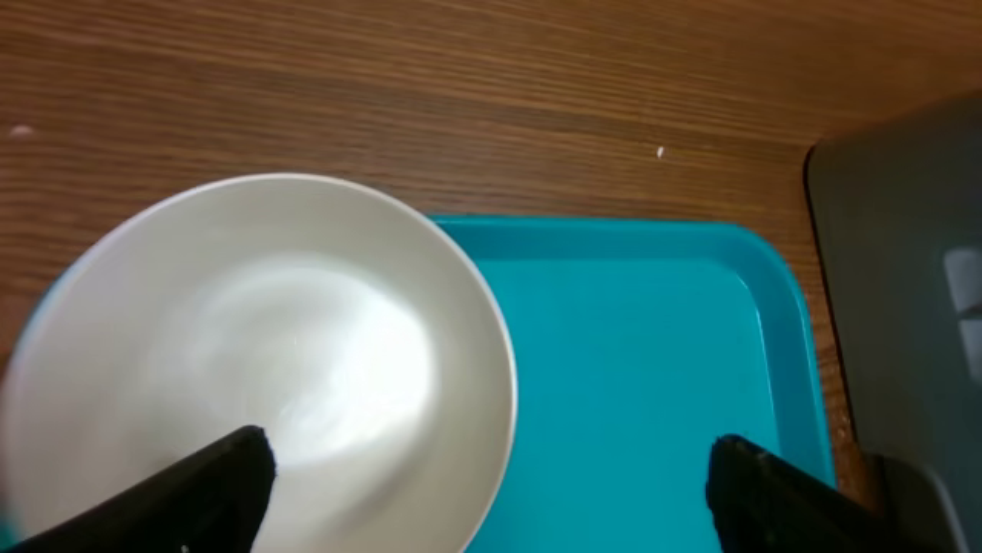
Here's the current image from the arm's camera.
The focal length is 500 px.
Give me the fingertip distance to the bowl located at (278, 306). In cm, please. Format: JSON
Answer:
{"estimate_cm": 10.0}
